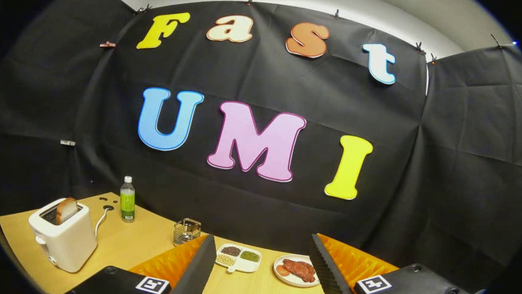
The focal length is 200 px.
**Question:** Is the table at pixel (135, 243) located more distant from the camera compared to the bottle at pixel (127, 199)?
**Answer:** no

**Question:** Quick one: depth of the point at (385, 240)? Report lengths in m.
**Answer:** about 0.685 m

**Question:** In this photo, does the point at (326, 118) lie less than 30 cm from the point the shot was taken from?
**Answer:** no

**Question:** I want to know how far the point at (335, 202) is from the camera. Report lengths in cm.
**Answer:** about 75.5 cm

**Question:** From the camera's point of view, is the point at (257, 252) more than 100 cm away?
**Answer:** no

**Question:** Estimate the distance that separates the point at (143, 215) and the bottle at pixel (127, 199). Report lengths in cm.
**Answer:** about 15.5 cm

